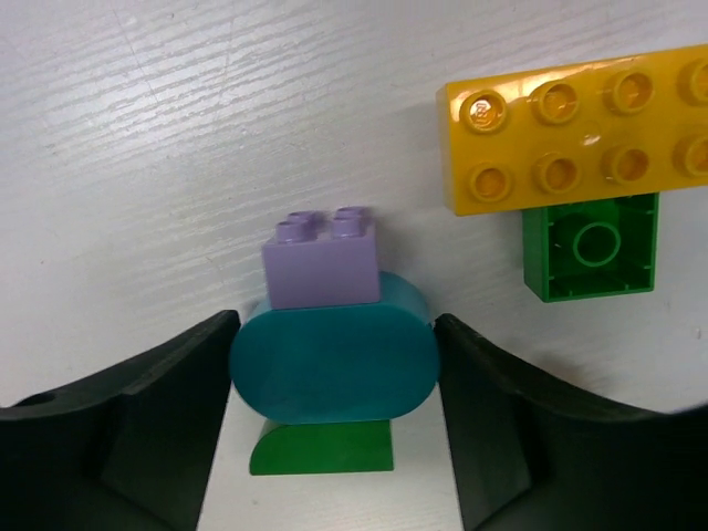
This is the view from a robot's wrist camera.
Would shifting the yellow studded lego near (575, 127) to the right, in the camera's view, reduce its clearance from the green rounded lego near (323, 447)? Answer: No.
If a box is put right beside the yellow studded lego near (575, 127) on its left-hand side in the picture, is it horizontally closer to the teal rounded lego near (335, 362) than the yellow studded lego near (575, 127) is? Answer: Yes.
